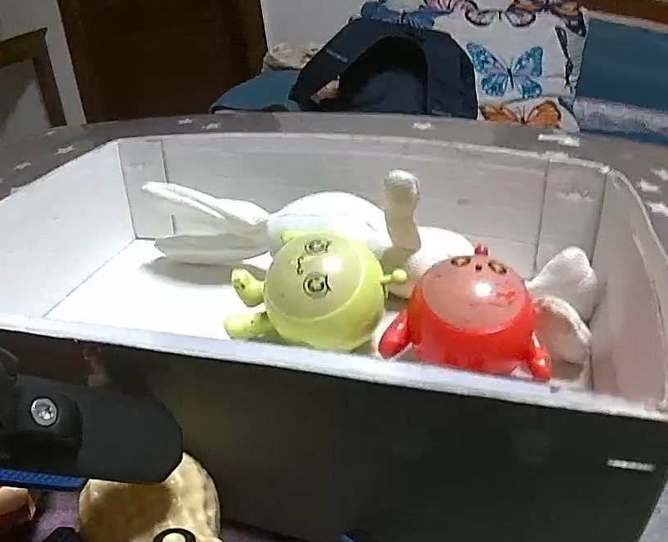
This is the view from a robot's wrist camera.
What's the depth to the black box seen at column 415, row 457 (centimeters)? 13.9 centimeters
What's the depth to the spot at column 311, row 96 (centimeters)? 131.3 centimeters
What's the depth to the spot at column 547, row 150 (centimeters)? 51.8 centimeters
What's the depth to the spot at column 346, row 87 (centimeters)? 135.1 centimeters
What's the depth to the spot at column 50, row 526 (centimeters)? 17.9 centimeters
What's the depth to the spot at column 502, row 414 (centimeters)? 12.7 centimeters
